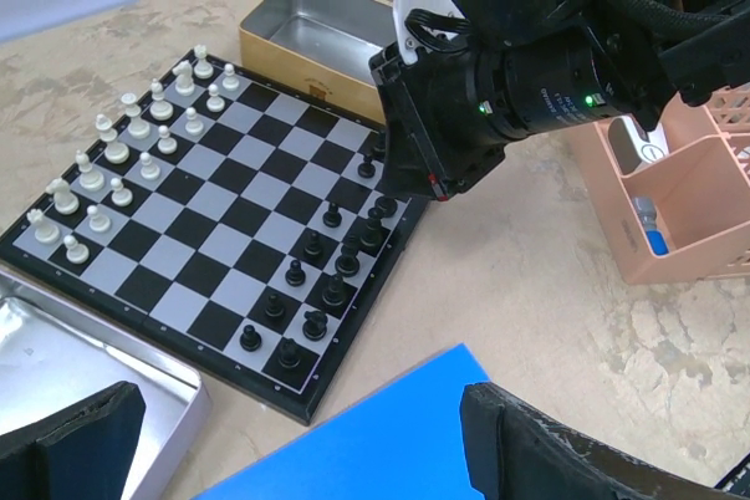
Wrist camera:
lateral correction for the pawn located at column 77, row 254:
Left
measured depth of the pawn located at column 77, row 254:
407 mm
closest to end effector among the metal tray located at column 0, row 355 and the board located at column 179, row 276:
The board
